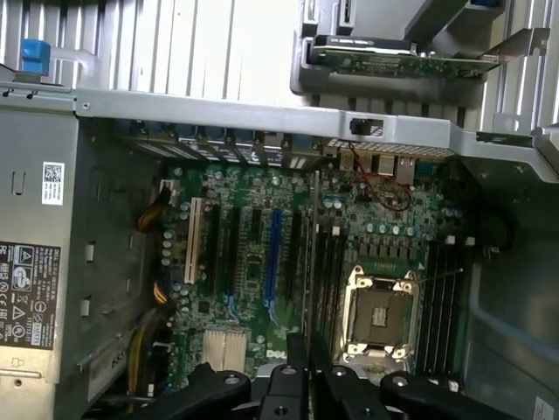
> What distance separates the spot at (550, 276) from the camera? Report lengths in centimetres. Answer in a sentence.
From the lens, the spot at (550, 276) is about 25.3 centimeters away.
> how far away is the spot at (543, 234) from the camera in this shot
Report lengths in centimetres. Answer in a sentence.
Measured from the camera, the spot at (543, 234) is 26.4 centimeters away.
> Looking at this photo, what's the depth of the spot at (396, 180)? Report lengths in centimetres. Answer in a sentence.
The distance from the camera to the spot at (396, 180) is 32.5 centimeters.
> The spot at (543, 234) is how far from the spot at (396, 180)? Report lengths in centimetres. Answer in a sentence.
The straight-line distance between the spot at (396, 180) and the spot at (543, 234) is 12.2 centimeters.
